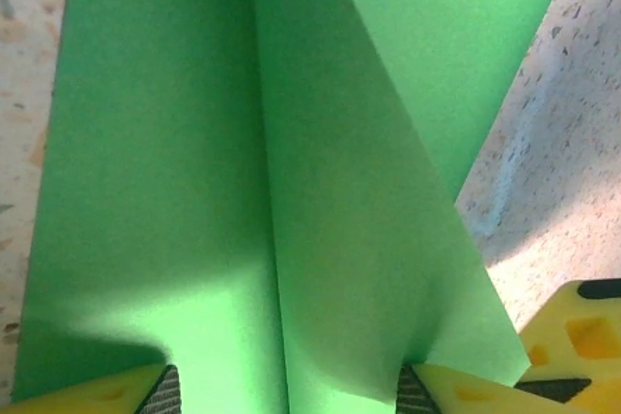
The green paper @ (176, 60): lateral and vertical shift needed to align the TCP, in cm? Leave out the unit. Positive means right and down. [-1.4, -5.7]
How far is the green paper @ (176, 60) from where the picture was taken, in cm? Leave out the unit. 6.6
